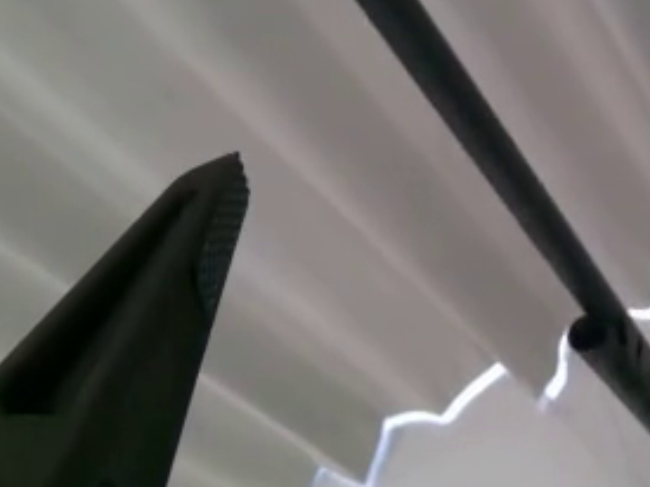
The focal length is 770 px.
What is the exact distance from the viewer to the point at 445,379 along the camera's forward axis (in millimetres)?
1326

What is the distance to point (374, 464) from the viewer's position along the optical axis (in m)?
1.393

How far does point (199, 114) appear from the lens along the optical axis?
991 millimetres

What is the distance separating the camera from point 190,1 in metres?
0.900

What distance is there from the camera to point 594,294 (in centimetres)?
37.4

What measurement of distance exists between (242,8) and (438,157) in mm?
331

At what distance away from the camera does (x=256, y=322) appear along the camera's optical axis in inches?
48.17

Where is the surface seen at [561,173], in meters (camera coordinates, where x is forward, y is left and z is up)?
(1.072, -0.344, 0.101)

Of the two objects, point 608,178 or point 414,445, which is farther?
point 414,445

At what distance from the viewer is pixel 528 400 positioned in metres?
1.270

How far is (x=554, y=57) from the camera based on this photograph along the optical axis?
0.963 meters

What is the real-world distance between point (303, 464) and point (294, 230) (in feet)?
1.649

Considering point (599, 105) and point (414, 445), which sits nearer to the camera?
point (599, 105)

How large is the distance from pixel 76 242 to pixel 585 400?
0.795 metres

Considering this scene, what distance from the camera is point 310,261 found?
114.6 cm

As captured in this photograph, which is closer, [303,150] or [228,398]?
[303,150]

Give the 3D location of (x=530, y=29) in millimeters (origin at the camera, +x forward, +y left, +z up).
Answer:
(938, -263, 276)

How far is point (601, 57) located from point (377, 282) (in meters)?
0.472

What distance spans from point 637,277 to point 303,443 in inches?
24.72

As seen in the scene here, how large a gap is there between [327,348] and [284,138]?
1.356ft

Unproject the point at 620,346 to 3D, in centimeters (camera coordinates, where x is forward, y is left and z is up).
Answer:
(38.3, -15.4, -5.5)
